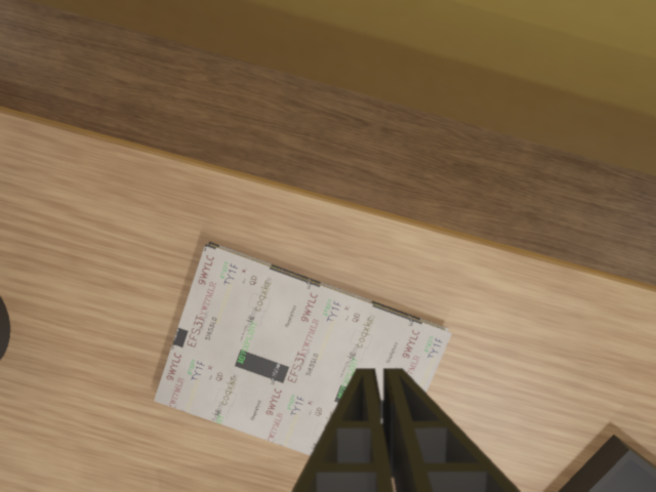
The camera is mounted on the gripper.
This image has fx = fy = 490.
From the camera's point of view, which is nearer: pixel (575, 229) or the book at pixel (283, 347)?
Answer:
book at pixel (283, 347)
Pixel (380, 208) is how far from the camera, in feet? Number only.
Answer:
4.0
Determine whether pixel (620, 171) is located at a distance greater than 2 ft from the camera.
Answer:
Yes.
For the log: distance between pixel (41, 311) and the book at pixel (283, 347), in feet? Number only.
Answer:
0.6
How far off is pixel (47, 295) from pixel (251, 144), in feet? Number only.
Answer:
3.0
